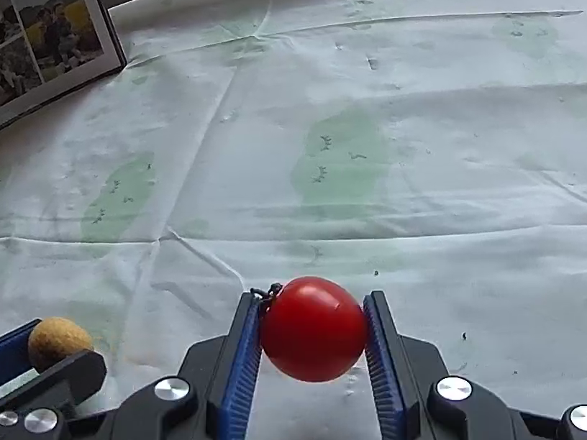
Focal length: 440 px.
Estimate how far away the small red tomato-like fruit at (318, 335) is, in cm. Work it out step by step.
Real size ~ 2.8 cm
Opposite edges: (277, 295), (350, 367)
Size in the image = sqrt((350 - 277)**2 + (367 - 295)**2) = 103 px
Distance from the camera = focal length * real size / size in the image = 440 * 2.8 / 103 = 12.0 cm
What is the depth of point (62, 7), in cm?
32.6
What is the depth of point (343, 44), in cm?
28.7
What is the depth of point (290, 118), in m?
0.243
